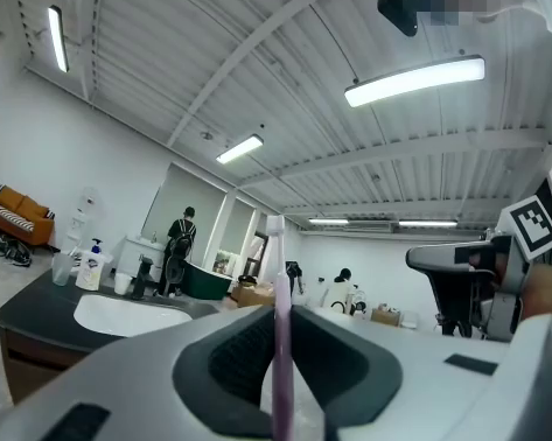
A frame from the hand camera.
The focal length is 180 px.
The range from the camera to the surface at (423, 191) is 257.2 cm.
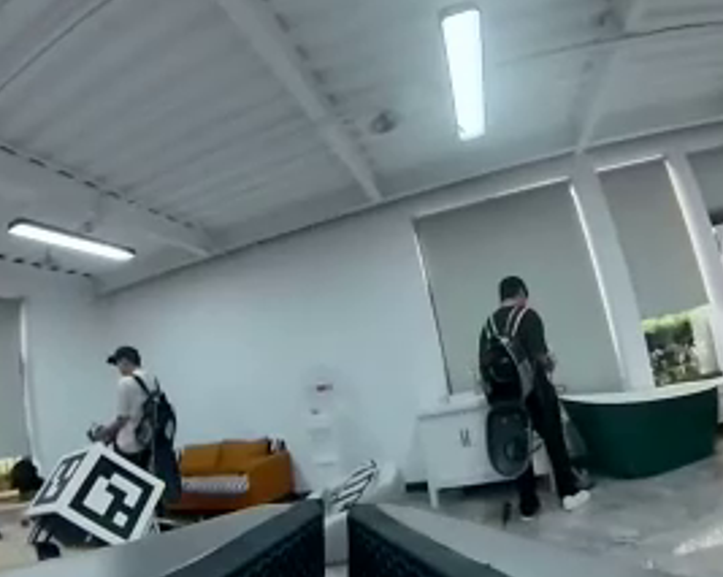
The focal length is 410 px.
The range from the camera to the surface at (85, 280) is 448.3 cm.
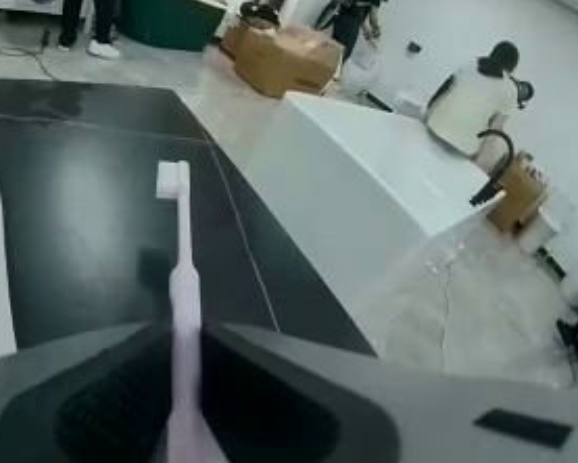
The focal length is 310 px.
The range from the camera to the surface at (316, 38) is 265.4 cm.
